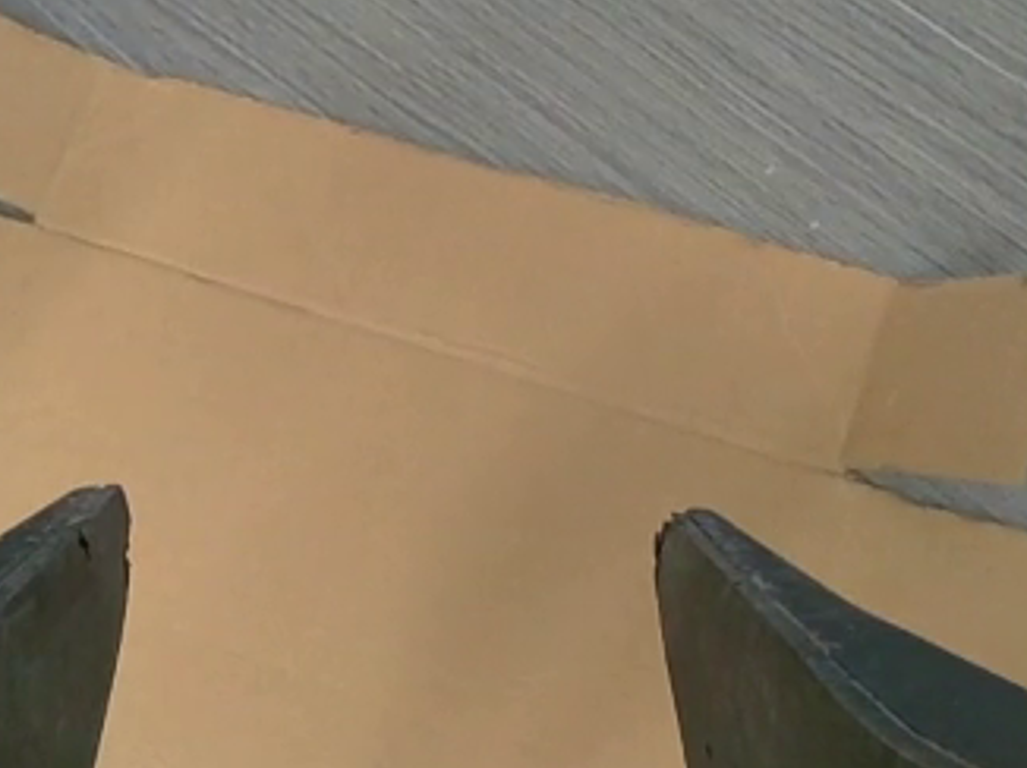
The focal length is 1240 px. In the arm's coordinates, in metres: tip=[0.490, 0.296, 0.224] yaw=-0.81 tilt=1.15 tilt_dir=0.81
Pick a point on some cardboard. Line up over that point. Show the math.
Cardboard: at (401, 395)
Going straight down, the gripper lands at: (484, 636)
Gap right in the image: about -0.024 m
Gap up in the image: about 0.069 m
Image right, in the arm's axes = (cos(yaw), sin(yaw)) = (cos(-0.81), sin(-0.81)) = (0.689, -0.724)
Image up, in the arm's axes = (-sin(yaw), cos(yaw)) = (0.724, 0.689)
Move = gap right * image right + gap up * image up = -0.024 * (0.689, -0.724) + 0.069 * (0.724, 0.689) = (0.033, 0.065) m
New position = tip + move = (0.490, 0.296) + (0.033, 0.065) = (0.523, 0.361) m
Length of the move = sqrt(0.033^2 + 0.065^2) = 0.073 m
Lined up already (within 0.02 m)? 0.073 >= 0.02, so no
